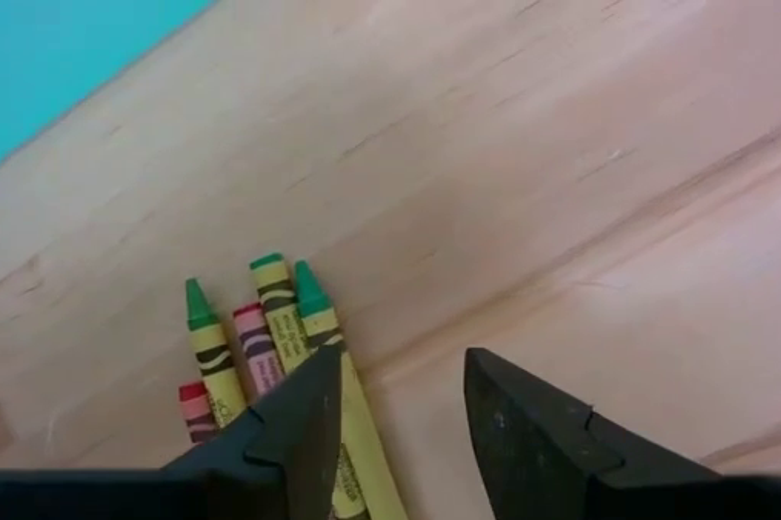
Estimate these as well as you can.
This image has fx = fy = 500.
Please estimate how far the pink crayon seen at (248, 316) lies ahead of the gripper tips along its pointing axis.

About 1.8 centimetres.

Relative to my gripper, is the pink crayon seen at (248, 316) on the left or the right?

That's left.

